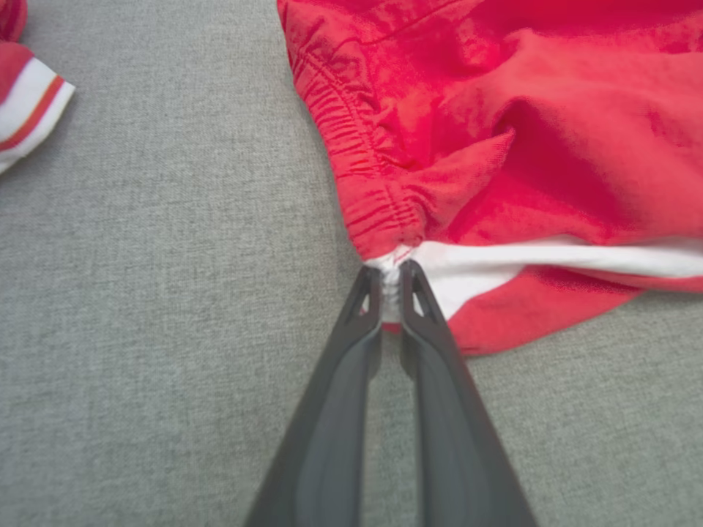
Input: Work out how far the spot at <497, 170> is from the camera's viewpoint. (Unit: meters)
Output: 0.121 m.
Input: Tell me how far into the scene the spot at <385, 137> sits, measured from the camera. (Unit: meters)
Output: 0.140 m.
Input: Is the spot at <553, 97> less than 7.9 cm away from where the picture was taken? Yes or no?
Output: No.
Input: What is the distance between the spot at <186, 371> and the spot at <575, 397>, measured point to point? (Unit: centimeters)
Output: 12.8 cm.
